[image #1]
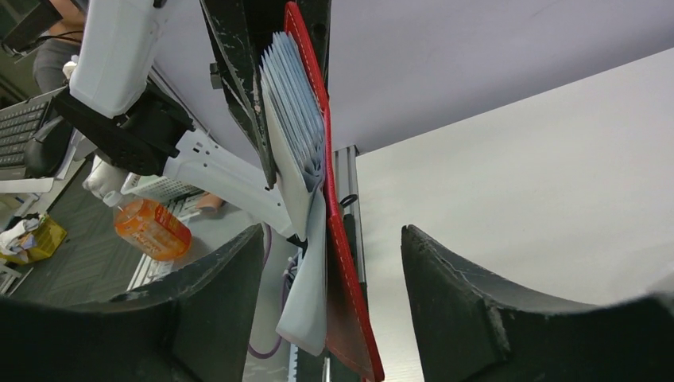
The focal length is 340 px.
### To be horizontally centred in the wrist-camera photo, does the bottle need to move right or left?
right

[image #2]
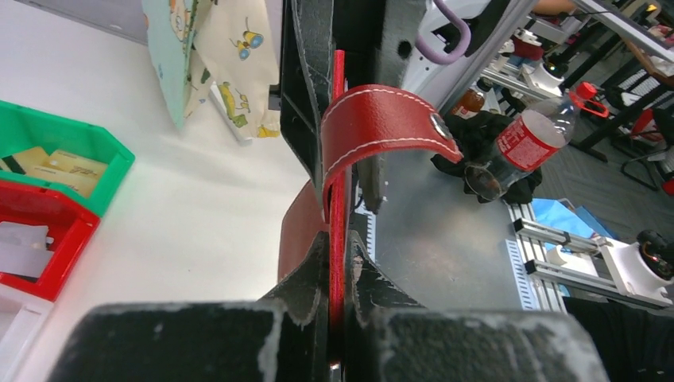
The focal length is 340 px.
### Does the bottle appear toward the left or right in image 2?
right

